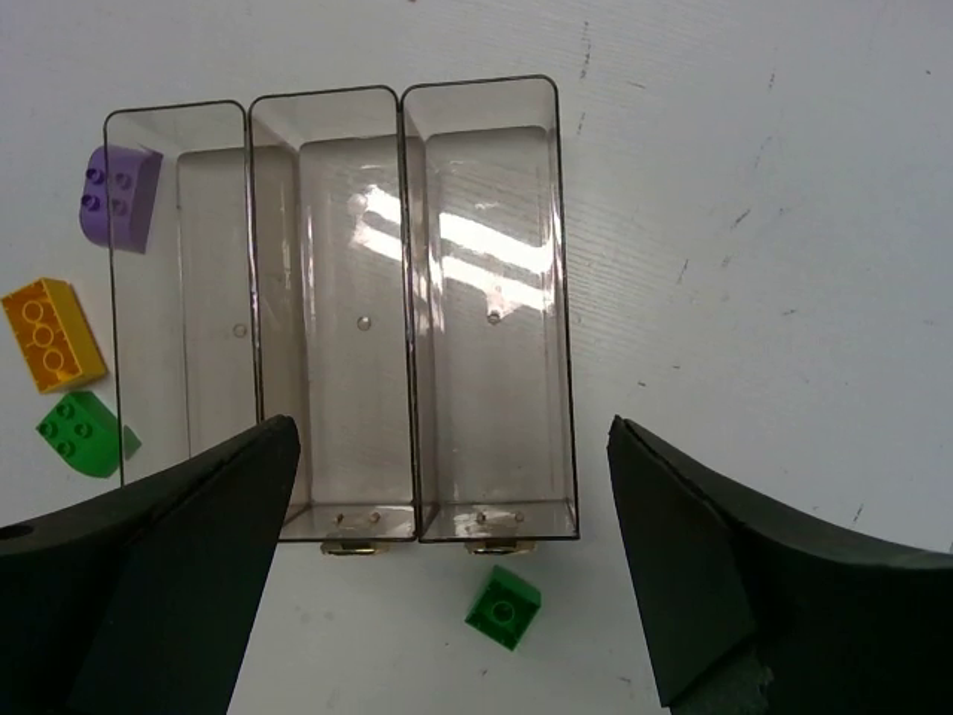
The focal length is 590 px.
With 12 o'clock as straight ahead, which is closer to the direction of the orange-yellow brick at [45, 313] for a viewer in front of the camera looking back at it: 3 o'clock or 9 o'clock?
3 o'clock.
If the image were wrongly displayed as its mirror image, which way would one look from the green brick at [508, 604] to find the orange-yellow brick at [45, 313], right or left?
Right.
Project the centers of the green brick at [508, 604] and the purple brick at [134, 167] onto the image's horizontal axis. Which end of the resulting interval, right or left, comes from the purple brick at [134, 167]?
Left.
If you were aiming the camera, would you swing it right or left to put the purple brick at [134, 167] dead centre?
Left.
